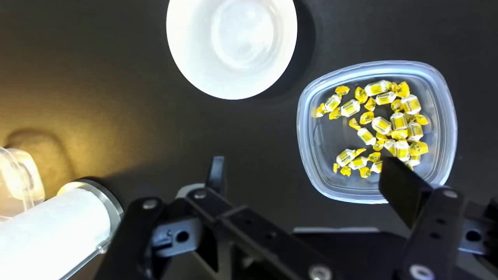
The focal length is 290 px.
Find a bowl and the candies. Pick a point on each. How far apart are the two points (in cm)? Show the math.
Bowl: pixel (231, 77), depth ≈ 39.9 cm
Candies: pixel (398, 120), depth ≈ 36.9 cm
Gap in the image plane ≈ 22.7 cm
Depth gap = 39.9 − 36.9 = 3.0 cm
Distance = √(gap in the image plane² + depth gap²) = √(22.7² + 3.0²) = 22.9 cm
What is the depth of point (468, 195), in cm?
37.9
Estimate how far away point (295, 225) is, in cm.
46.9
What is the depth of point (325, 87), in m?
0.35
